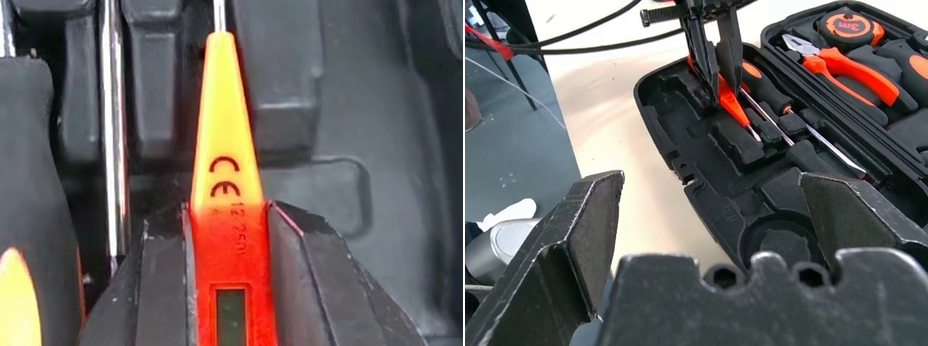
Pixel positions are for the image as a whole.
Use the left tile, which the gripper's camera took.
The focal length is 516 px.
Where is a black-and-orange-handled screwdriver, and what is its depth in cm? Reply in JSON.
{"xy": [18, 321], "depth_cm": 9.5}
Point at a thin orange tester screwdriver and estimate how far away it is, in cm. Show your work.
Location: (223, 219)
Opposite edges: (191, 221), (266, 220)
Size in pixels = √((266 - 191)² + (221 - 220)²) = 75 px
True size ≈ 1.4 cm
Distance = focal length × true size / size in pixels = 516 × 1.4 / 75 = 9.6 cm
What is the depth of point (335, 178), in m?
0.12
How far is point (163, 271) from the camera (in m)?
0.07
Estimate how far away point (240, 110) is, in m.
0.10
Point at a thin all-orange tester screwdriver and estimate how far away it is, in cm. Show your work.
Location: (229, 271)
Opposite edges: (190, 221), (266, 220)
Size in pixels = √((266 - 190)² + (221 - 220)²) = 76 px
True size ≈ 1.4 cm
Distance = focal length × true size / size in pixels = 516 × 1.4 / 76 = 9.5 cm
